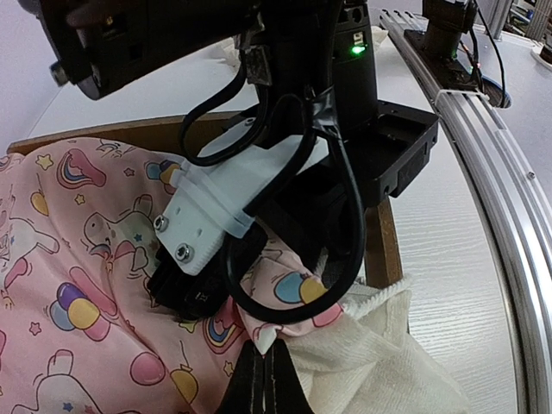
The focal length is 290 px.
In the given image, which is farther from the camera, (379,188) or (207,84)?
(207,84)

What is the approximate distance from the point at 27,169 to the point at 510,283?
409 millimetres

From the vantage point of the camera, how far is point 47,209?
12.3cm

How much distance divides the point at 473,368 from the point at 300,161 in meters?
0.250

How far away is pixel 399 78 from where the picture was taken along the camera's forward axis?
0.411 meters

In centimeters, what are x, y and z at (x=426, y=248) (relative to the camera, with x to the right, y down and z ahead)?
(15.4, 4.5, 25.5)

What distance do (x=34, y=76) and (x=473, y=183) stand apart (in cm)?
79.5

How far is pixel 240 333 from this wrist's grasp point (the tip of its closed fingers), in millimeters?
12

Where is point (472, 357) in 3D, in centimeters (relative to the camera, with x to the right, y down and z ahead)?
(18.1, 13.7, 19.1)

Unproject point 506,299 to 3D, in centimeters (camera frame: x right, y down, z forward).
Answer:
(23.6, 9.6, 21.3)

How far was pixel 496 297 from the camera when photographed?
216mm

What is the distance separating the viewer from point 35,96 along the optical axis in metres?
0.462

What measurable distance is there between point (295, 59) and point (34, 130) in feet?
1.908

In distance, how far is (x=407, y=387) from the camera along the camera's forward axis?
10.0 centimetres

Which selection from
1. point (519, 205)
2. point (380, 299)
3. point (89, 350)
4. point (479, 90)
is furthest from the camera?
point (479, 90)

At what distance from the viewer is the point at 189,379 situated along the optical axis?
0.303 ft

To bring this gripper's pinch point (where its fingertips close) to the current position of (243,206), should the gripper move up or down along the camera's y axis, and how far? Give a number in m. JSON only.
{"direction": "up", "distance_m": 0.051}

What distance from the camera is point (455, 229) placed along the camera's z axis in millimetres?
262

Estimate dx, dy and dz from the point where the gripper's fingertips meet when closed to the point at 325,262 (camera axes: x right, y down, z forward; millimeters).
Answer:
(25, -27, 27)

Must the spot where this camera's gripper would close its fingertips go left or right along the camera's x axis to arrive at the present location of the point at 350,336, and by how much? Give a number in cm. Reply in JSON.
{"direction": "right", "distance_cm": 2.9}

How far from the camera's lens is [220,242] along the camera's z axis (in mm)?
101

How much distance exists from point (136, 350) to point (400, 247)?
24.2 centimetres

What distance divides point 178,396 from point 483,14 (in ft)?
2.850

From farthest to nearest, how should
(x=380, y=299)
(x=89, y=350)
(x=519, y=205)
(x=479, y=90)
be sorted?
(x=479, y=90), (x=519, y=205), (x=380, y=299), (x=89, y=350)

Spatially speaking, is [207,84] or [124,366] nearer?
[124,366]

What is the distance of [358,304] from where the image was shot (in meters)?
0.118

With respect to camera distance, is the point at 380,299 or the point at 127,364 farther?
the point at 380,299
